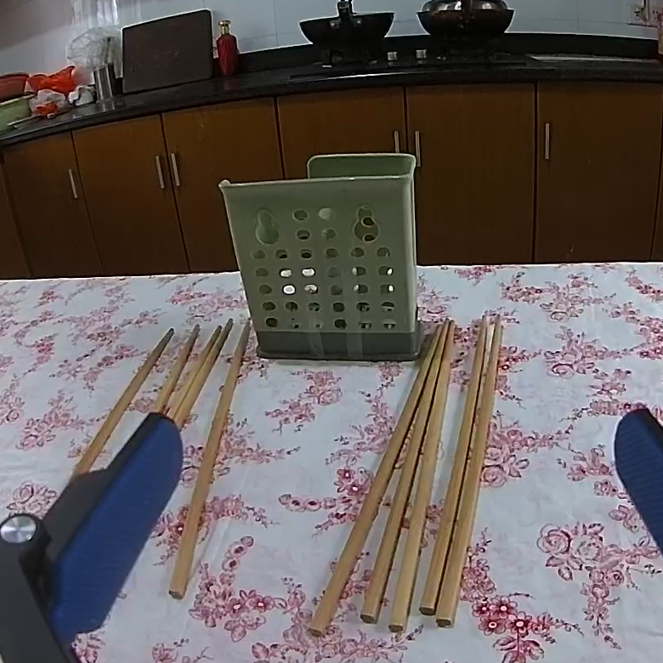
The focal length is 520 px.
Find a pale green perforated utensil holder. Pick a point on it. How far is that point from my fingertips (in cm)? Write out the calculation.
Where the fingertips would meet: at (405, 417), depth: about 12.9 cm
Pale green perforated utensil holder: at (325, 246), depth: about 35.9 cm
Ahead = object depth - fingertip depth = 35.9 - 12.9 = 23.0 cm
Right of the fingertips: about -5.3 cm
Down from the fingertips: about -5.6 cm
Distance = sqrt(ahead^2 + right^2 + down^2) = sqrt(23.0^2 + (-5.3)^2 + (-5.6)^2) = 24.3 cm
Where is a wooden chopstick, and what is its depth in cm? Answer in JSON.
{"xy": [183, 564], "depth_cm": 22.4}
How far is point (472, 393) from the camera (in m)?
0.347
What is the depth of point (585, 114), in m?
1.441
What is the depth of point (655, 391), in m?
0.338
